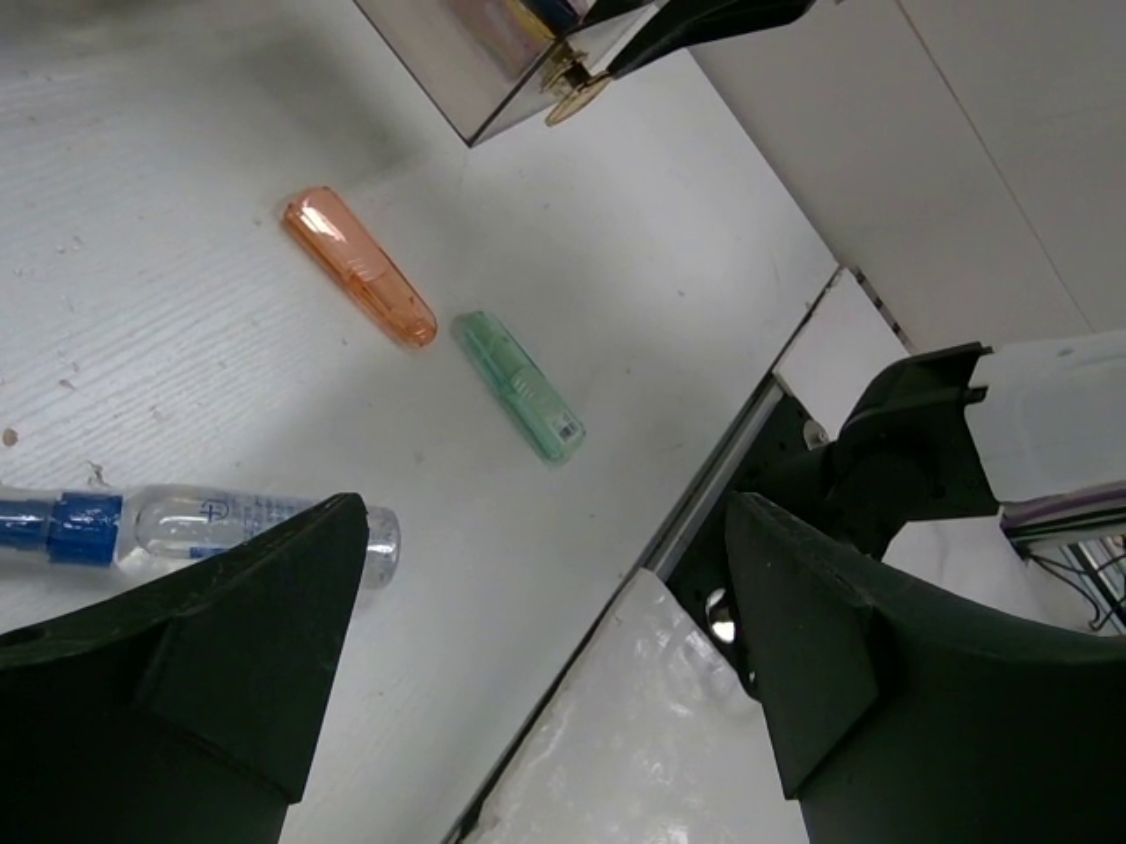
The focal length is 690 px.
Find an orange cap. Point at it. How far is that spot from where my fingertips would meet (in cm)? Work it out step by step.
Where the fingertips would meet: at (540, 507), depth ~ 14.9 cm
Orange cap: at (319, 218), depth ~ 30.4 cm
Ahead = object depth - fingertip depth = 30.4 - 14.9 = 15.5 cm
Right of the fingertips ~ -10.5 cm
Down from the fingertips ~ -11.1 cm
Distance = sqrt(ahead**2 + right**2 + down**2) = sqrt(15.5**2 + (-10.5)**2 + (-11.1)**2) = 21.8 cm
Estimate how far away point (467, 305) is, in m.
0.35
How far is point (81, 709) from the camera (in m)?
0.06
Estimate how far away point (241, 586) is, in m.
0.09
